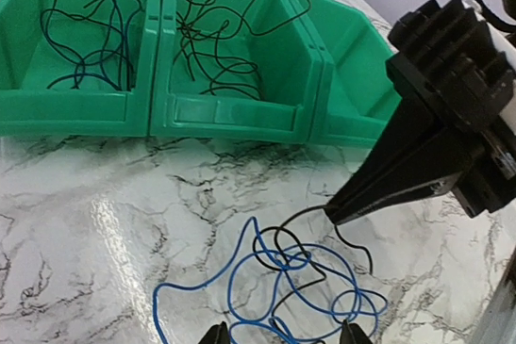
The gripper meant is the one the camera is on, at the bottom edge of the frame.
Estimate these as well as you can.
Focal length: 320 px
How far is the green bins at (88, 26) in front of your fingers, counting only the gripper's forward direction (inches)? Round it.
9 inches
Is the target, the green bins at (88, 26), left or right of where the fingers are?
left
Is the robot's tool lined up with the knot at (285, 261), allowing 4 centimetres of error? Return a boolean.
false
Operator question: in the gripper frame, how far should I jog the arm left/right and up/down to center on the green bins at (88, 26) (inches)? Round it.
8 inches to the left; 5 inches up
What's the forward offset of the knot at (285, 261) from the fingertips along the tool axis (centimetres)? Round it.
11 centimetres
